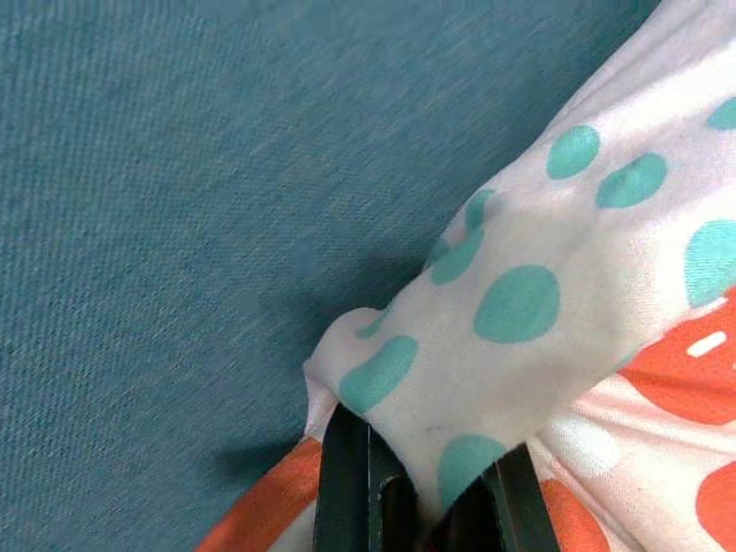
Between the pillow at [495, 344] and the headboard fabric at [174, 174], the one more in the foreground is the pillow.
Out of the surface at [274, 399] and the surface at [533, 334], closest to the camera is the surface at [533, 334].
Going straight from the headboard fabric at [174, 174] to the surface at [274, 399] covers 3.5 inches.
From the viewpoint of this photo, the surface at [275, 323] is 6.3 inches away.
